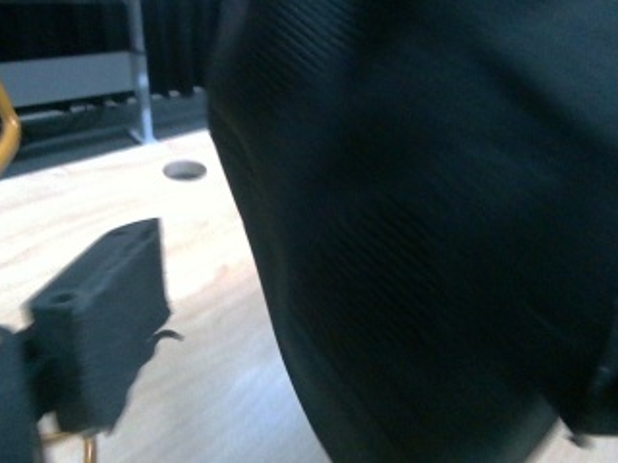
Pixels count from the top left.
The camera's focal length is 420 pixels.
From this vantage point, how far off is point column 582, row 419?
Options: 12.2 cm | 6.9 cm | 3.9 cm | 2.2 cm
6.9 cm
What's the difference between how far point column 26, row 26 is and how far point column 153, row 394 is from the camera?
Options: 135.9 cm | 37.1 cm | 260.2 cm | 71.0 cm
135.9 cm
In this picture, how far from the camera is point column 192, row 201?
Options: 12.0 cm | 42.6 cm | 22.7 cm
42.6 cm
Tell me the distance from the viewpoint to point column 215, row 209.
Options: 42.1 cm | 30.0 cm | 21.4 cm
42.1 cm
Tell me the distance from the viewpoint to point column 141, row 234.
Options: 5.1 cm | 8.8 cm | 1.7 cm | 3.0 cm
8.8 cm
Point column 584, row 400 closer than 9 cm to the lens?
Options: Yes | No
Yes
I'm wondering how far point column 582, row 419 is from point column 153, row 394.
Options: 41.3 cm | 71.7 cm | 23.8 cm
23.8 cm
Measure the straight-line distance from point column 26, row 26 to point column 192, row 201.
Options: 289.5 cm | 176.0 cm | 476.3 cm | 783.4 cm
176.0 cm
